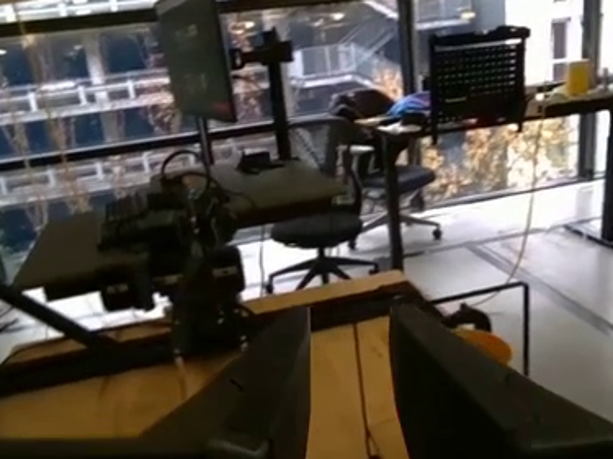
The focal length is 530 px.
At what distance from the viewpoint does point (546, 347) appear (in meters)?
2.353

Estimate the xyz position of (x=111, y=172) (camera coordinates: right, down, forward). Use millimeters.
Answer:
(-1346, -396, 3675)

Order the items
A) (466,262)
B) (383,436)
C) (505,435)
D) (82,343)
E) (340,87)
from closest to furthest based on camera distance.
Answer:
1. (505,435)
2. (383,436)
3. (82,343)
4. (466,262)
5. (340,87)

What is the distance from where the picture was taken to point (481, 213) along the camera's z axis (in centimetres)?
409.7

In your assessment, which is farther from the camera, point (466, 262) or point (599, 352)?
point (466, 262)

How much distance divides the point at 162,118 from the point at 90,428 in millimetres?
3169

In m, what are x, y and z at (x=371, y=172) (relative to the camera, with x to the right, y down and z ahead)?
(0.431, -0.377, 3.521)

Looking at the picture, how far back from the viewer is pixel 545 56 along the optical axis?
4.201 m

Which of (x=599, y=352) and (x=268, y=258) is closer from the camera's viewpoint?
(x=599, y=352)

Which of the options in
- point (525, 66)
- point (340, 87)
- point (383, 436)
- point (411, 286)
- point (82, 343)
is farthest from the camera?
point (340, 87)

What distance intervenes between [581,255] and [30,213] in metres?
3.616

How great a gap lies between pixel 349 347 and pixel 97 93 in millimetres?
3244

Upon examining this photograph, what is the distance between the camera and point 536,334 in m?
2.463

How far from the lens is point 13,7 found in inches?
129.96

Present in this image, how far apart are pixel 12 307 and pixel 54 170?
10.232ft

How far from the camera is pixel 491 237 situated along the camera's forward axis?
11.876 feet

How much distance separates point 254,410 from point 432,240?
3722 mm

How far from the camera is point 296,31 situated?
3.716 metres

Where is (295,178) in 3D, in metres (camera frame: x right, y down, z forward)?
(-0.031, -0.139, 1.463)

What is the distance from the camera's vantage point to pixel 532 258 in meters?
3.272

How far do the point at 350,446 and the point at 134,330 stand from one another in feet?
1.618

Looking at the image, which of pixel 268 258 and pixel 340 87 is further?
pixel 340 87

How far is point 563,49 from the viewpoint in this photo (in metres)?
4.209
